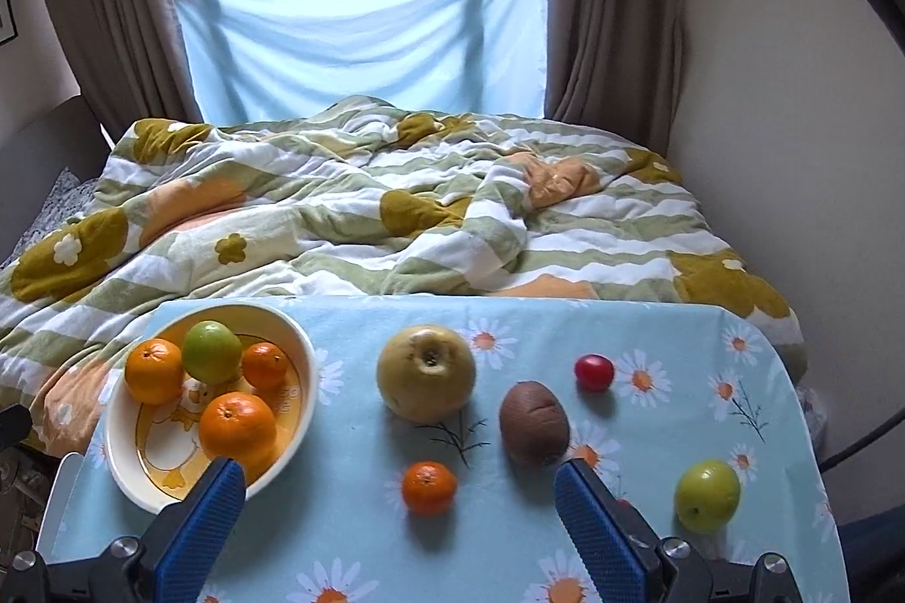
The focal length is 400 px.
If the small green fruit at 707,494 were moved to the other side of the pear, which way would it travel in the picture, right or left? left
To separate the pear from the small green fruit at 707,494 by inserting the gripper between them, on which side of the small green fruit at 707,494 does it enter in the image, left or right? left
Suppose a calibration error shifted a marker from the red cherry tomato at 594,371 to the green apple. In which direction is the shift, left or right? left
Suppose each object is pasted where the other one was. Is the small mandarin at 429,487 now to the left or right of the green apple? left
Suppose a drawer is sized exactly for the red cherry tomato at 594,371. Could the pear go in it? no
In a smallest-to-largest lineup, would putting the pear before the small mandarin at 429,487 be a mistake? yes
